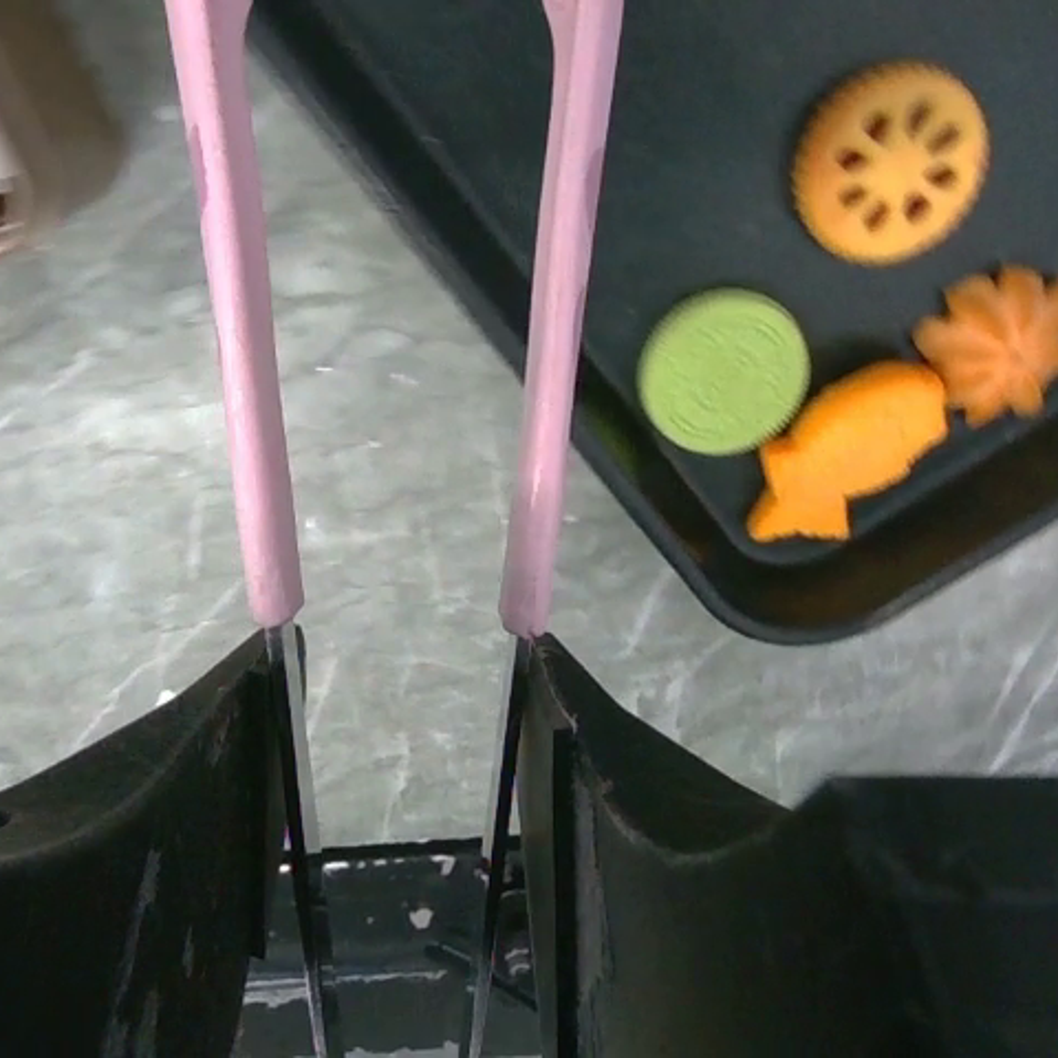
Input: Give me the range from the camera to the scalloped orange cookie at (893, 144). Give it in mm.
Output: 227 mm.
Input: Tell me the actual length of the orange fish at (873, 419). Give it in mm.
Output: 64 mm.
